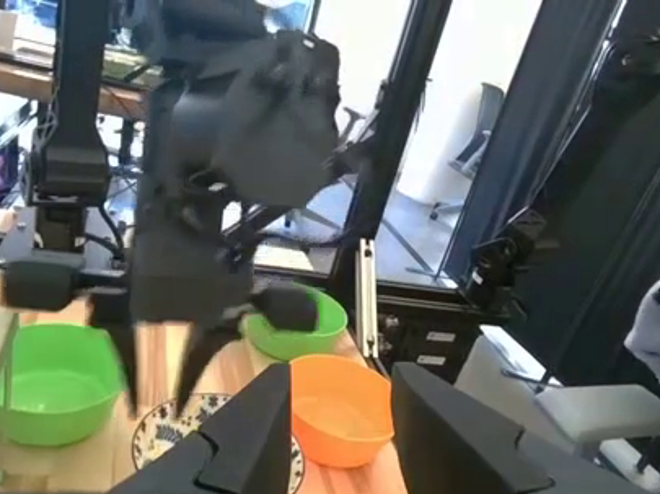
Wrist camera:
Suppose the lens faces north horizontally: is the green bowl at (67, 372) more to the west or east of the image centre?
West
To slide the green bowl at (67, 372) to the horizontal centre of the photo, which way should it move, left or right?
Right
